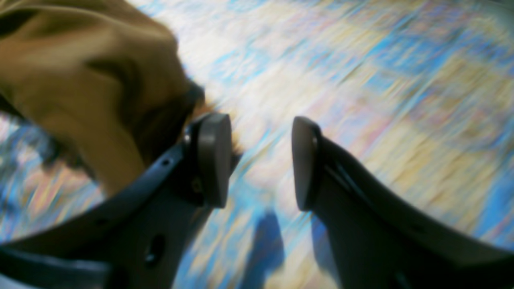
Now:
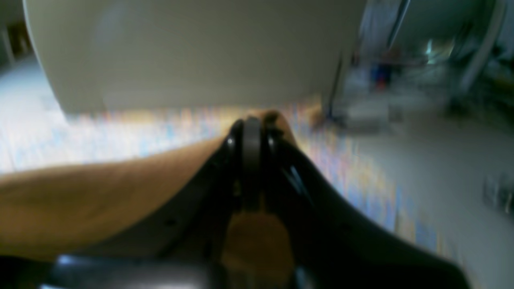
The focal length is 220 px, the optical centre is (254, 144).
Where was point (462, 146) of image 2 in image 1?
out of view
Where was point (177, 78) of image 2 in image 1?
out of view
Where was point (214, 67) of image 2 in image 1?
out of view
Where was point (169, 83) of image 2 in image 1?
out of view
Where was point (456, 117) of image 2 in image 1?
out of view
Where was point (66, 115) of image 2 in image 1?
out of view
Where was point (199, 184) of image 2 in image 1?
on the gripper
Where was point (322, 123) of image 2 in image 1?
out of view
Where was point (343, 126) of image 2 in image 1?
out of view
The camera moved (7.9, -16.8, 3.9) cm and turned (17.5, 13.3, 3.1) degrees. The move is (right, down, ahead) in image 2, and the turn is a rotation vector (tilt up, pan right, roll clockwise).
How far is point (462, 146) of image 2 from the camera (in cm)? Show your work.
Same point in image 1: out of view, so can't triangulate
Depth ≈ 53.3 cm
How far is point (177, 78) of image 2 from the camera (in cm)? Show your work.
Same point in image 1: out of view, so can't triangulate
Depth ≈ 58.6 cm
